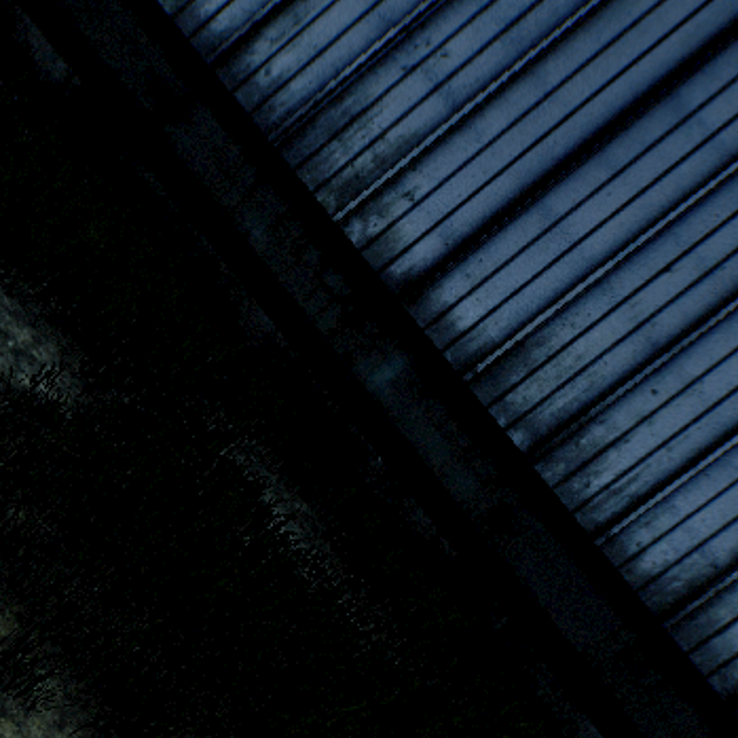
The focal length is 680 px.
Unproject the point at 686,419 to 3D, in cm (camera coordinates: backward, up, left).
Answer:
(-975, -80, -428)

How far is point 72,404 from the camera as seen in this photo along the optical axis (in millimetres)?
5186

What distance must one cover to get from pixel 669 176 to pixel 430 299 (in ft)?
11.7

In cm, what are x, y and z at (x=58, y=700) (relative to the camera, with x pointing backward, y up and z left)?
(-307, -169, 158)

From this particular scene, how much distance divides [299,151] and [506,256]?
10.8ft

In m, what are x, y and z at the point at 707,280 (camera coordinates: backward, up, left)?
(-10.01, 1.07, -4.51)

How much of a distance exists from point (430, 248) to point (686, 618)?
20.4ft

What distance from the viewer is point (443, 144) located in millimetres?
10236

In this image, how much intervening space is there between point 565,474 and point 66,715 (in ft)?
25.6

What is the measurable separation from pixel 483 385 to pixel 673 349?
253 cm

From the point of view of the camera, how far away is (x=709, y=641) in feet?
30.6

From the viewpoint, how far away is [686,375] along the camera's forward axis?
32.3 feet

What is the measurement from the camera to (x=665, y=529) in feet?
31.3

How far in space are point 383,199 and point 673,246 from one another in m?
3.99

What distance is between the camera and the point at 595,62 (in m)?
10.4

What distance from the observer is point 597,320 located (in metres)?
9.92

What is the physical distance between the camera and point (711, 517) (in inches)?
377

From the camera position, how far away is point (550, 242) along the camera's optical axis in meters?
10.1
